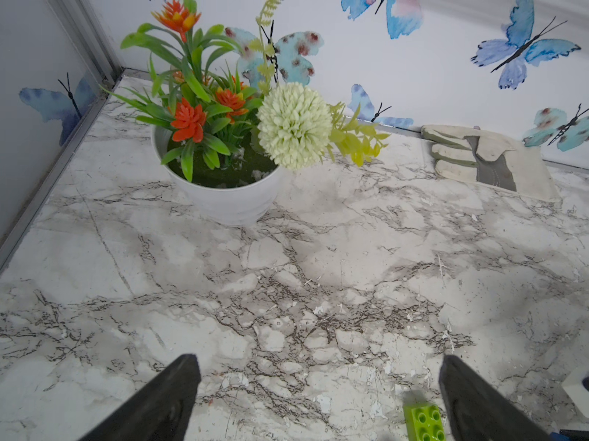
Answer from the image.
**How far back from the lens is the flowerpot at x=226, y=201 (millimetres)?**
242 millimetres.

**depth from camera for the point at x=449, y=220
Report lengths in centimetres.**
37.6 centimetres.

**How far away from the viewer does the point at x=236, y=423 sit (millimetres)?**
249 millimetres.

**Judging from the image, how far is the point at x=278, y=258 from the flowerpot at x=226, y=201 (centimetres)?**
11.2 centimetres.

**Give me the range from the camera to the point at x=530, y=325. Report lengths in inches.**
12.4 inches.

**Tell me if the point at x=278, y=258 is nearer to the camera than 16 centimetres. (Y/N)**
N.

